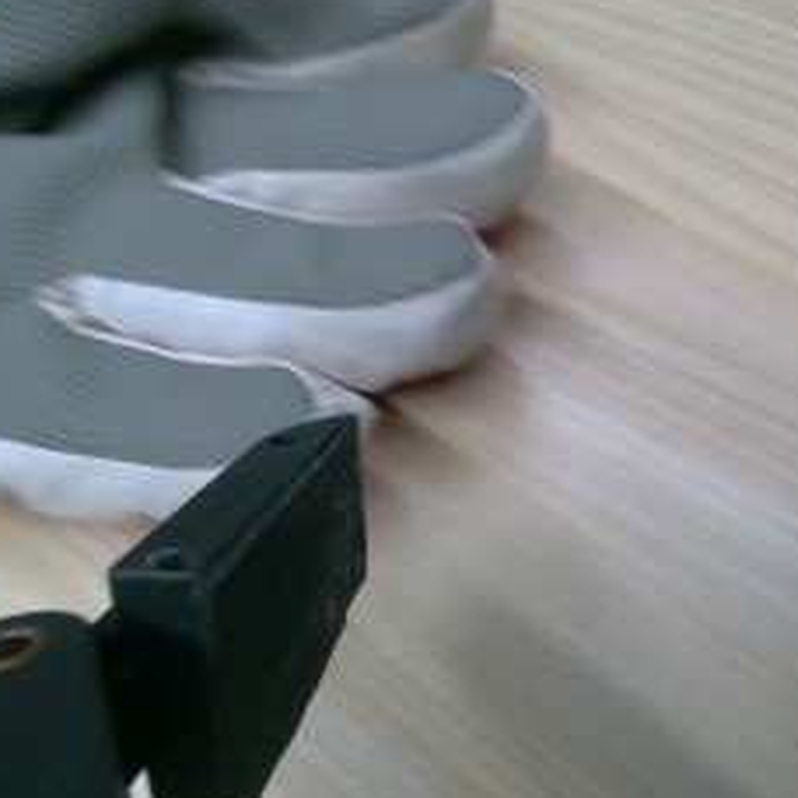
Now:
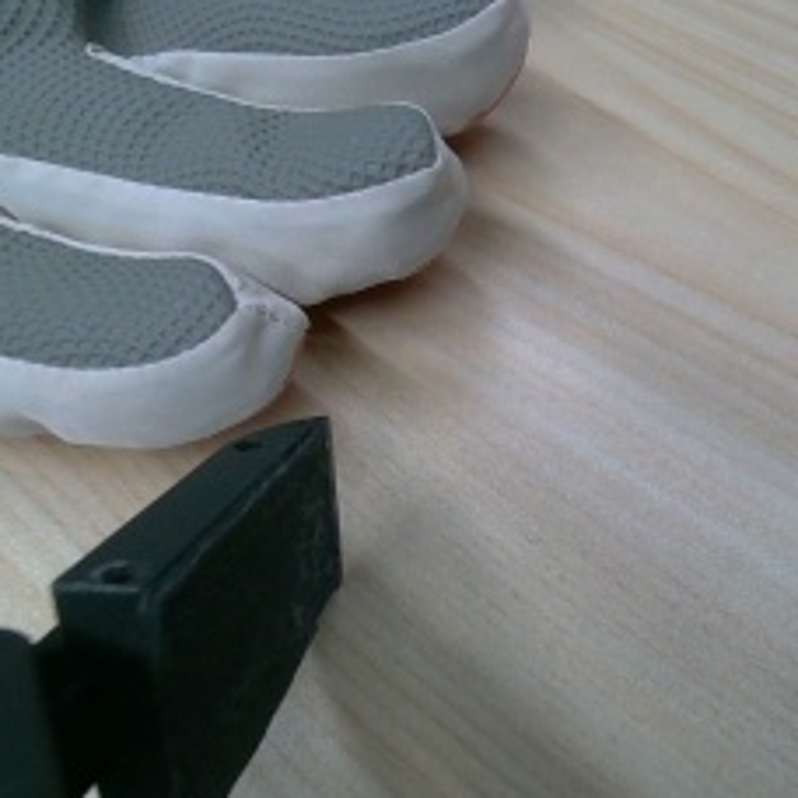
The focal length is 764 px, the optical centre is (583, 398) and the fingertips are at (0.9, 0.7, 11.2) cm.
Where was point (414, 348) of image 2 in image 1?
[465, 424]
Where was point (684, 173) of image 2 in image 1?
[692, 246]
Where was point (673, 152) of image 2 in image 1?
[681, 226]
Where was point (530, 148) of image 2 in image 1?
[553, 230]
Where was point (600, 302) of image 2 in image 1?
[624, 372]
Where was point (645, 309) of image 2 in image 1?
[666, 377]
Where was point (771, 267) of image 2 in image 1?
[776, 332]
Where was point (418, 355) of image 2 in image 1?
[468, 430]
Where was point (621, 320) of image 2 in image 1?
[644, 388]
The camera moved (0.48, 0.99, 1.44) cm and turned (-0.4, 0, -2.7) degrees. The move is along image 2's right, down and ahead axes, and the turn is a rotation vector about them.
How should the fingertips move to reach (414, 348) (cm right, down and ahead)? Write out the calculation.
Same point in image 1: (465, 424)
Lens distortion: small
Without the rotation = (465, 424) rotated by (0.4, 0, 2.7) degrees = (464, 413)
Parallax in y = 413 - 348 = 65 px
Pixels from centre = 413 - 398 = 15 px
Depth = (focal length * move down - pixels from centre * move ahead) / parallax = (764 * 0.99 - 15 * 1.44) / 65 = (756.36 - 21.6) / 65 = 734.76 / 65 = 11.3 cm
Right of the camera = (x - centre x) * depth / focal length = (414 - 583) * 11.3 / 764 = -2.5 cm
Down from the camera = (y - centre y) * depth / focal length = (348 - 398) * 11.3 / 764 = -0.7 cm
Offset = (right, down, depth) - fingertips = (-2.5, -0.7, 11.3) - (0.9, 0.7, 11.2) = (-3.4, -1.4, 0.1) cm
Between the fingers? maybe
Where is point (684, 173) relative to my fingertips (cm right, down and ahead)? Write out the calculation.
Same point in image 1: (692, 246)
Lens distortion: small
Without the rotation = (692, 246) rotated by (0.4, 0, 2.7) degrees = (699, 246)
Parallax in y = 246 - 173 = 73 px
Pixels from centre = 246 - 398 = -152 px
Depth = (focal length * move down - pixels from centre * move ahead) / parallax = (764 * 0.99 - (-152) * 1.44) / 73 = (756.36 - (-218.88)) / 73 = 975.24 / 73 = 13.4 cm
Right of the camera = (x - centre x) * depth / focal length = (684 - 583) * 13.4 / 764 = 1.8 cm
Down from the camera = (y - centre y) * depth / focal length = (173 - 398) * 13.4 / 764 = -3.9 cm
Offset = (right, down, depth) - fingertips = (1.8, -3.9, 13.4) - (0.9, 0.7, 11.2) = (0.9, -4.6, 2.2) cm
Between the fingers? no
